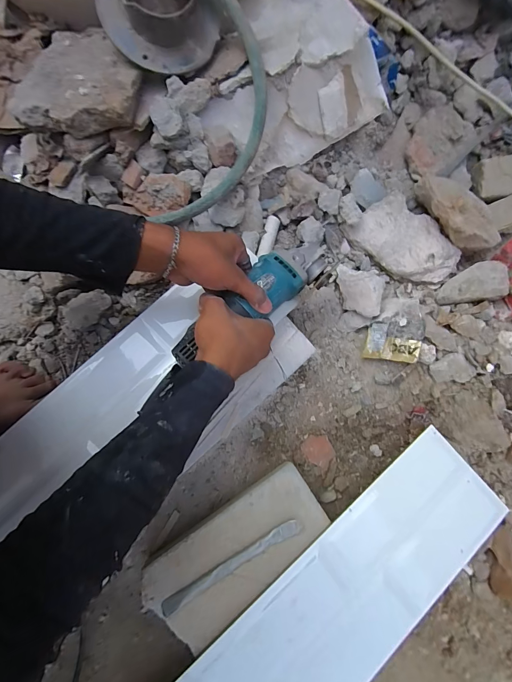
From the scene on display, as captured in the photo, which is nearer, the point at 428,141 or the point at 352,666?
the point at 352,666

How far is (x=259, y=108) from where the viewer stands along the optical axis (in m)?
0.451

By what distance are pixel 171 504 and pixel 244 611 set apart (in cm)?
17.5

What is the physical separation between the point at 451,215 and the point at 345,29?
289 mm

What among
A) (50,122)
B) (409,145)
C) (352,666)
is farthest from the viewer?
(409,145)

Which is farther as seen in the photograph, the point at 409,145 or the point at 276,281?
the point at 409,145

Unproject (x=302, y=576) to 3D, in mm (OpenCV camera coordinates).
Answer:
(59, 294, 409)

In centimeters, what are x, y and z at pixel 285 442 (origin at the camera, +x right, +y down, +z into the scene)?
(4.9, 16.6, 53.7)

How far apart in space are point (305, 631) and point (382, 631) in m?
0.092

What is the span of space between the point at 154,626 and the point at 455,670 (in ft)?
1.356

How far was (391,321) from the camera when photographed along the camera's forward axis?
1.637 ft

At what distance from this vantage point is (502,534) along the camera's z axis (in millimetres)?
451

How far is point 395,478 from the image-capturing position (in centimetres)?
44.4

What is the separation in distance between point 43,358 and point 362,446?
528 millimetres

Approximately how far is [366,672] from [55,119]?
82.6 cm

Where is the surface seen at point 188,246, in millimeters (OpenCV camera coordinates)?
(-72, -104, 356)

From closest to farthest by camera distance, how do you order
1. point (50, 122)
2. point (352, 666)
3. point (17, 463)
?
point (352, 666), point (17, 463), point (50, 122)

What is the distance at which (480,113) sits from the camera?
0.543 metres

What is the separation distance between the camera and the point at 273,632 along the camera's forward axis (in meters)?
0.392

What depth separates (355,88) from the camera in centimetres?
46.9

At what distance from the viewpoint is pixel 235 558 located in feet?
1.378

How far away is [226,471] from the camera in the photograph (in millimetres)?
521
